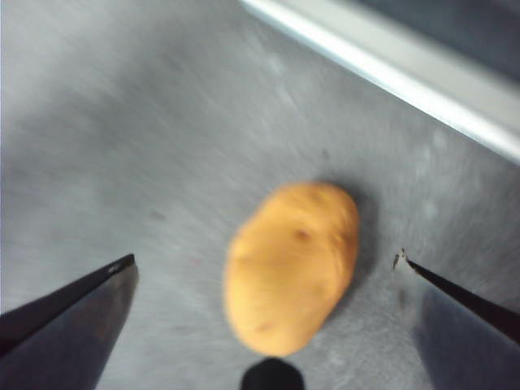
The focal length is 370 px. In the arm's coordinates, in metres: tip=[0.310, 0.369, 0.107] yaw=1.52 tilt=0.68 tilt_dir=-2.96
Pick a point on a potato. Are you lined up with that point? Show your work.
Potato: pixel (292, 263)
Where the gripper would land if lowered straight down: (282, 273)
Error right in the picture ≈ 0.006 m
Error up in the picture ≈ 0.004 m
Picture right, in the arm's axes = (cos(yaw), sin(yaw)) = (cos(1.52), sin(1.52)) = (0.051, 0.999)
Picture up, in the arm's axes = (-sin(yaw), cos(yaw)) = (-0.999, 0.051)
Move = error right * picture right + error up * picture up = 0.006 * (0.051, 0.999) + 0.004 * (-0.999, 0.051) = (-0.004, 0.006) m
New position = tip + move = (0.310, 0.369) + (-0.004, 0.006) = (0.306, 0.375) m
Distance to move = sqrt((-0.004)^2 + 0.006^2) = 0.007 m
Lined up (within 0.02 m)? 0.007 < 0.02, so yes
